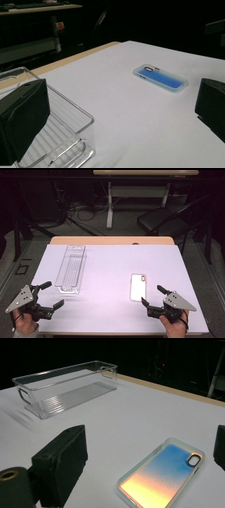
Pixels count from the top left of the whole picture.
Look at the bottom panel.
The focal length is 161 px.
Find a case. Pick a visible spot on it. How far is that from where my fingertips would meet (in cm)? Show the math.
Where the fingertips would meet: pixel (148, 432), depth ≈ 11.2 cm
Case: pixel (162, 475), depth ≈ 24.4 cm
Ahead = object depth - fingertip depth = 24.4 - 11.2 = 13.2 cm
Right of the fingertips ≈ 3.2 cm
Down from the fingertips ≈ 7.4 cm
Total distance = √(ahead² + right² + down²) = √(13.2² + 3.2² + 7.4²) = 15.5 cm
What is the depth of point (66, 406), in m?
0.409
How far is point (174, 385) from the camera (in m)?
2.063
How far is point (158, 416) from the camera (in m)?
0.389
